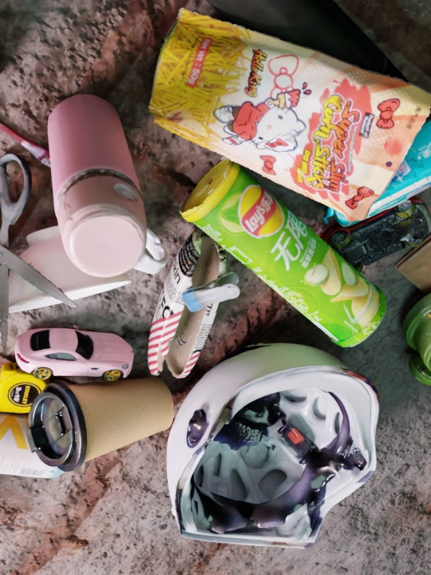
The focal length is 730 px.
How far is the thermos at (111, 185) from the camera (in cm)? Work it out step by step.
Opposite edges: (64, 100), (122, 274)
True size parallel to the image plane ≈ 14.4 cm
Size in the image = √((122 − 64)² + (274 − 100)²) = 183 px
Distance from the camera = focal length × true size ÷ size in the image = 730 × 14.4 ÷ 183 = 57.4 cm
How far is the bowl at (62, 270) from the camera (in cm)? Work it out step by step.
Opposite edges: (8, 310), (129, 279)
True size parallel to the image plane ≈ 11.6 cm
Size in the image = √((129 − 8)² + (310 − 279)²) = 125 px
Distance from the camera = focal length × true size ÷ size in the image = 730 × 11.6 ÷ 125 = 67.7 cm
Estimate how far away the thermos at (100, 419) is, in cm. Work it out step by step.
Opposite edges: (28, 425), (172, 420)
True size parallel to the image plane ≈ 15.4 cm
Size in the image = √((172 − 28)² + (425 − 420)²) = 144 px
Distance from the camera = focal length × true size ÷ size in the image = 730 × 15.4 ÷ 144 = 78.1 cm
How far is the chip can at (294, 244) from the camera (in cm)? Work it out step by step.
Opposite edges: (198, 181), (376, 327)
True size parallel to the image plane ≈ 22.1 cm
Size in the image = √((376 − 198)² + (327 − 181)²) = 230 px
Distance from the camera = focal length × true size ÷ size in the image = 730 × 22.1 ÷ 230 = 70.1 cm
